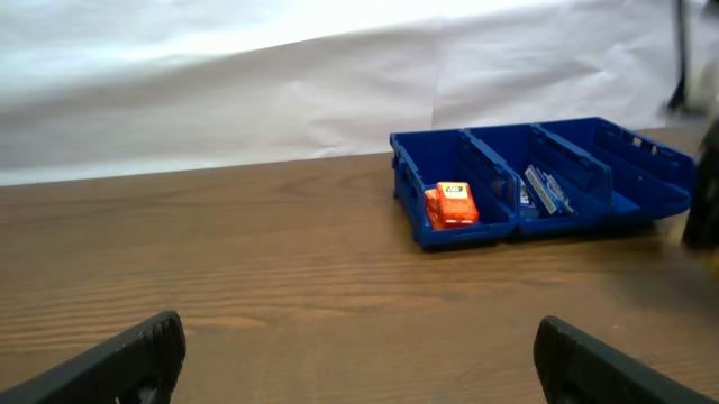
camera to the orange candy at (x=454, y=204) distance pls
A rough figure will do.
about 39cm
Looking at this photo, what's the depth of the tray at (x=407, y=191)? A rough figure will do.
about 43cm
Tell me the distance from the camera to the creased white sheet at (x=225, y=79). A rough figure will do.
about 54cm
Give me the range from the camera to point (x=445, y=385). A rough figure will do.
about 26cm
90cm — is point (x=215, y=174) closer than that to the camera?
yep
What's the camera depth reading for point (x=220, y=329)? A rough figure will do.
about 32cm
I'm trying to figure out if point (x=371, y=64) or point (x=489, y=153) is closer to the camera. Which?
point (x=489, y=153)
